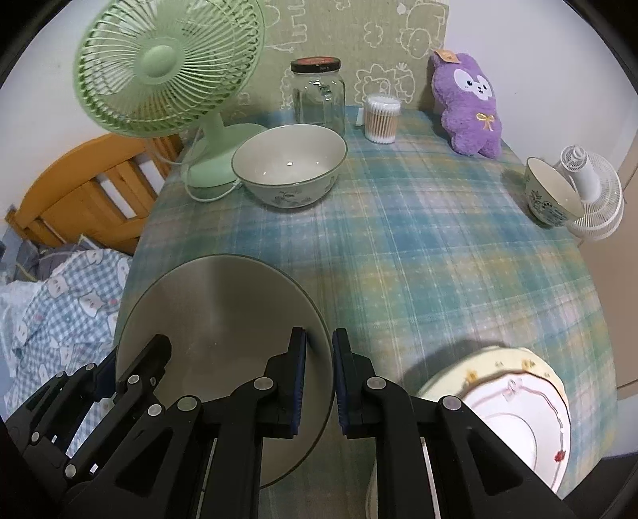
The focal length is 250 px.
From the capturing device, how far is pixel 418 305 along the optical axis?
0.219 m

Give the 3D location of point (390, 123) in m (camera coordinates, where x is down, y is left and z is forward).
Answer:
(-0.233, -0.114, 0.319)

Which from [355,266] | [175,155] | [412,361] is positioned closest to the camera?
[412,361]

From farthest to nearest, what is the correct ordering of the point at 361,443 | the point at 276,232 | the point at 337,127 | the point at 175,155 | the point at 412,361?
the point at 175,155, the point at 337,127, the point at 276,232, the point at 412,361, the point at 361,443

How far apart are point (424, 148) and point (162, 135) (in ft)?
1.278

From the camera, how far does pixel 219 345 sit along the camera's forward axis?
0.508 feet

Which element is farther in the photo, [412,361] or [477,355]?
[412,361]

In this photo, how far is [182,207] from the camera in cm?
30.6

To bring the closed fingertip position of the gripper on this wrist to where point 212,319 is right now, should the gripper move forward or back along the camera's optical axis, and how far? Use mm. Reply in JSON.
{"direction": "forward", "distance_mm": 23}

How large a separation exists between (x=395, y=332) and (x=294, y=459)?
147 millimetres

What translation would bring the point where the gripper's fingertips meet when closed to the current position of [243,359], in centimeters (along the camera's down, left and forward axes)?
(2.1, 5.1, 2.5)

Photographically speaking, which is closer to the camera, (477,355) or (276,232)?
(477,355)

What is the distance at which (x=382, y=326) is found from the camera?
0.211 metres

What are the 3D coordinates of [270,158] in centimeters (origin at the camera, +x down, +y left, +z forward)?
(-14.0, 5.7, 27.2)

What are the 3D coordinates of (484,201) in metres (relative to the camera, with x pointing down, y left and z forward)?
(-0.103, -0.239, 0.283)

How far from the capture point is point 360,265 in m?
0.243

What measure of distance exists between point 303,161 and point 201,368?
0.251 m

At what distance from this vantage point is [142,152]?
0.387 meters

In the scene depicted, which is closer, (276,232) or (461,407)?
(461,407)

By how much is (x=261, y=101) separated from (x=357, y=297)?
0.414 m

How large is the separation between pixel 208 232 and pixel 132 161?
0.391 m

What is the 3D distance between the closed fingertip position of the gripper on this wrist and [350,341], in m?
0.085

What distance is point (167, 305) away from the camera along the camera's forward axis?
13.2 centimetres

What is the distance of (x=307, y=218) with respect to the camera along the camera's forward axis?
0.278 meters

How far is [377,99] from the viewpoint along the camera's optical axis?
11.73 inches

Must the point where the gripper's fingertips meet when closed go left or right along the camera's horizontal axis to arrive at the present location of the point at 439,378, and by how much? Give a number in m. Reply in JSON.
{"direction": "right", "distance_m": 0.086}

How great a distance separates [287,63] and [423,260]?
0.406 m
